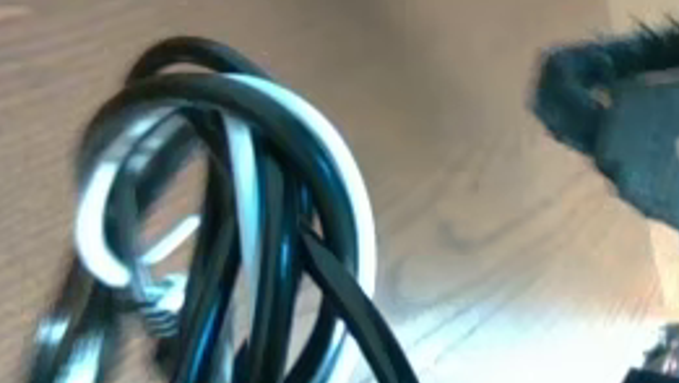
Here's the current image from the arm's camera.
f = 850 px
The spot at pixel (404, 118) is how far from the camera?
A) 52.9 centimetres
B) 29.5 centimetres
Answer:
A
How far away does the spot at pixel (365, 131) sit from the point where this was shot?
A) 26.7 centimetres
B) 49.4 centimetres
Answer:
B
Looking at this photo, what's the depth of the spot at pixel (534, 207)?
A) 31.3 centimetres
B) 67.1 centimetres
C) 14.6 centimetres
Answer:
B
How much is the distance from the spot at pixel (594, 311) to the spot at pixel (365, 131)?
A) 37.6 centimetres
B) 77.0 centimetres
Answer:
A
